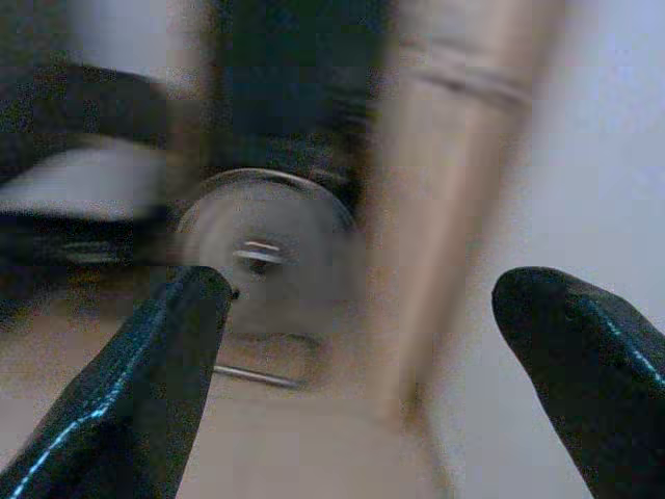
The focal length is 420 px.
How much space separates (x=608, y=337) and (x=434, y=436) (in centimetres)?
92.5

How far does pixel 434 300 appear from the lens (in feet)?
2.831

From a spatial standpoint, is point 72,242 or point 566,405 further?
point 72,242

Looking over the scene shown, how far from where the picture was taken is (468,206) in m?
0.801

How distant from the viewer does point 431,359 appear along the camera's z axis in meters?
0.924

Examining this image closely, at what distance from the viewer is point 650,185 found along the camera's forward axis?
1.464 ft

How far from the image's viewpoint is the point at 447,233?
0.817m

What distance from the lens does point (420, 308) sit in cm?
86.5

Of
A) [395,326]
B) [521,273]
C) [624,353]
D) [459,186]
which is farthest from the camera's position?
[395,326]

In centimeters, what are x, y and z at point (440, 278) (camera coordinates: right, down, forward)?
(21.7, 6.2, 84.4)

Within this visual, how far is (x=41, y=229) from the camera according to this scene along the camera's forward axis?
834 mm

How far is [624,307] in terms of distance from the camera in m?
0.074

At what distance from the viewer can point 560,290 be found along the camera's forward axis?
0.265 feet

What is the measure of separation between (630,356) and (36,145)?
116.8 cm

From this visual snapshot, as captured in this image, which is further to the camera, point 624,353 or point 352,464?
point 352,464

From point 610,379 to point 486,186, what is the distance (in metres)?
0.773

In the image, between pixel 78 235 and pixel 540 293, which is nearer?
pixel 540 293

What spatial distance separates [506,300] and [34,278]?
3.271 feet

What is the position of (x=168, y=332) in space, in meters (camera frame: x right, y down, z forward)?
(-0.028, 0.014, 0.072)

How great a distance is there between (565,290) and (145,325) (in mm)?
77

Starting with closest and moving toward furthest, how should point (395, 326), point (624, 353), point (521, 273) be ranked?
point (624, 353) < point (521, 273) < point (395, 326)

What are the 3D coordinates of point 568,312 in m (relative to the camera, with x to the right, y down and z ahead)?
(0.043, 0.012, 0.076)
